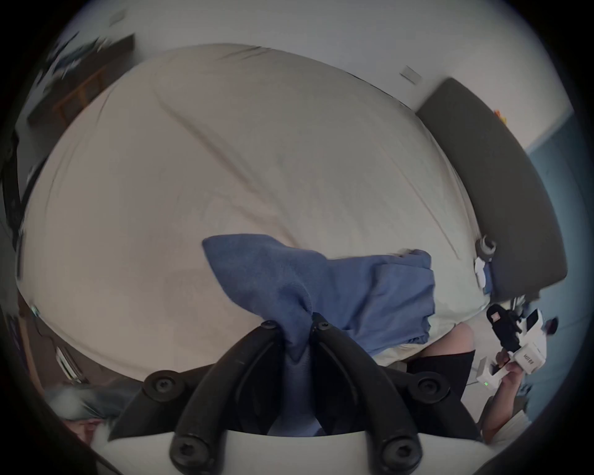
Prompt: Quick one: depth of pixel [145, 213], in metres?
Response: 0.221m

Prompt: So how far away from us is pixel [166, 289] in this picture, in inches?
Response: 7.9in

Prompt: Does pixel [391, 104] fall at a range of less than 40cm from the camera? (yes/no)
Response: no

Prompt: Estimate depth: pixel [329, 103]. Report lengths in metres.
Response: 0.496m

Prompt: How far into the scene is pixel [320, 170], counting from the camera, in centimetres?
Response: 35.6cm

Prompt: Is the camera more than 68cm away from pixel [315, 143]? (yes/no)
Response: no

